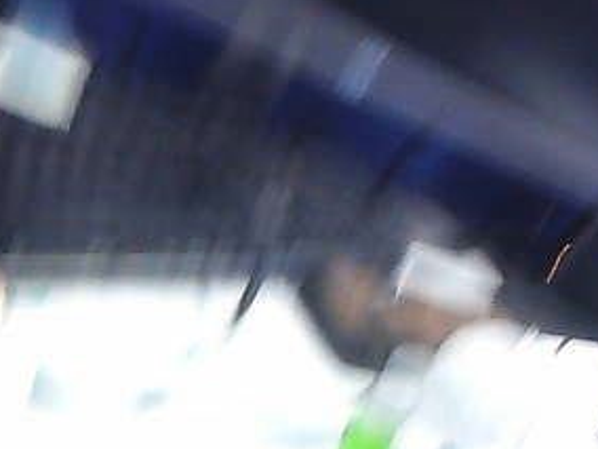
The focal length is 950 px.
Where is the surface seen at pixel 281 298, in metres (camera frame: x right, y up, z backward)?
(-0.011, -0.046, -0.598)

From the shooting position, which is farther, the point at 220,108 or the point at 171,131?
the point at 220,108

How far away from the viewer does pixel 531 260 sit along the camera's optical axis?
0.889 metres

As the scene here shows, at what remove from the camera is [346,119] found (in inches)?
28.91

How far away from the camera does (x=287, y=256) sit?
0.580 meters

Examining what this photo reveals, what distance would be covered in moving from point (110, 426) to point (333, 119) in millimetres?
381

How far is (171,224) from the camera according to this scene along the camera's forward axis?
1.659 ft

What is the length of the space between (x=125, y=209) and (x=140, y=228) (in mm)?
13

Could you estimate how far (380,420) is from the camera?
0.450 metres

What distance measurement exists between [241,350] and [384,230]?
0.193 meters

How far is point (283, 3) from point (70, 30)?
158mm

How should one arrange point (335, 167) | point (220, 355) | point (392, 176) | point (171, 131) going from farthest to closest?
point (392, 176) → point (335, 167) → point (171, 131) → point (220, 355)

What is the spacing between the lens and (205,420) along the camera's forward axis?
0.450 m

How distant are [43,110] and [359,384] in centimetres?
24.4

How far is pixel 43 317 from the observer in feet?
1.422

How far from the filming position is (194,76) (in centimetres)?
69.0

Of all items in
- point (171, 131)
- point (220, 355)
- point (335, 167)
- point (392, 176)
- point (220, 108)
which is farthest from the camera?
point (392, 176)

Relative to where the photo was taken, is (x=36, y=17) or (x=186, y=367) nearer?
(x=186, y=367)

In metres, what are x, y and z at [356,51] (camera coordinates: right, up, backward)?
(0.036, 0.110, -0.625)

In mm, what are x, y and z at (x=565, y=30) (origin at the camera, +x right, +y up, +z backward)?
(177, 129, -674)

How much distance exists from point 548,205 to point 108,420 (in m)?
0.581

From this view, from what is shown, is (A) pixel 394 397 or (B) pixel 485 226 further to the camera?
(B) pixel 485 226

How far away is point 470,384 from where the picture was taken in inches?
16.35
